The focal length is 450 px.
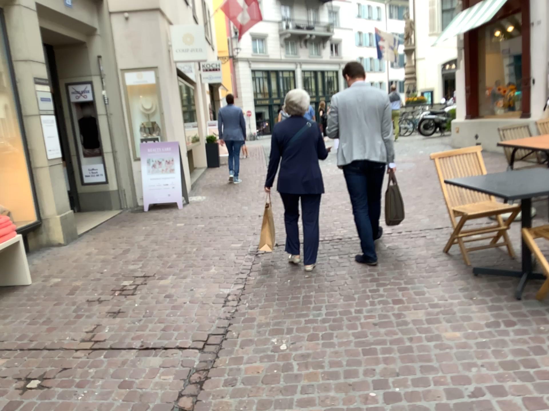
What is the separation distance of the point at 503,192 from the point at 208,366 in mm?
2098

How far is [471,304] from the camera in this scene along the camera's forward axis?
3.07m

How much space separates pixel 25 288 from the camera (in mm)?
4160

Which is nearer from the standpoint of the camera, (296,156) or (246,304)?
(246,304)

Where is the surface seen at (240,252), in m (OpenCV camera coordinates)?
(-0.32, 0.50, 4.86)

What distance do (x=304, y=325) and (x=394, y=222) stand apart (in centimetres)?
154

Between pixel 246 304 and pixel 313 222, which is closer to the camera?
pixel 246 304

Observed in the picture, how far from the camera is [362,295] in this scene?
3.44m

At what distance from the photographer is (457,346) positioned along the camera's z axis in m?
2.59

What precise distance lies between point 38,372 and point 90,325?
0.60 meters

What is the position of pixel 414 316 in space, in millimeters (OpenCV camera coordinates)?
(952, 735, 2998)

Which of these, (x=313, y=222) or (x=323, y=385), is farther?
(x=313, y=222)

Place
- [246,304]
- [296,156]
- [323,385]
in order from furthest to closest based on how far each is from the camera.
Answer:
[296,156] > [246,304] > [323,385]

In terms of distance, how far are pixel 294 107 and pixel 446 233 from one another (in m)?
2.08

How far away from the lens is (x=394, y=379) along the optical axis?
2.39m

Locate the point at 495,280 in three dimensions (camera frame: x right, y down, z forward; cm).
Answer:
(169, 56, 340)

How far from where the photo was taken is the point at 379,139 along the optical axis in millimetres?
3850

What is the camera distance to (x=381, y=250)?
14.3 feet

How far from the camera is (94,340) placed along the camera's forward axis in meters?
3.15

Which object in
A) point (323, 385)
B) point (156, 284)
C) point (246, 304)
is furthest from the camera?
point (156, 284)

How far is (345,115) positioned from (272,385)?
7.59ft

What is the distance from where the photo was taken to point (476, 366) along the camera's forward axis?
7.84ft

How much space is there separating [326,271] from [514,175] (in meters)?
1.69
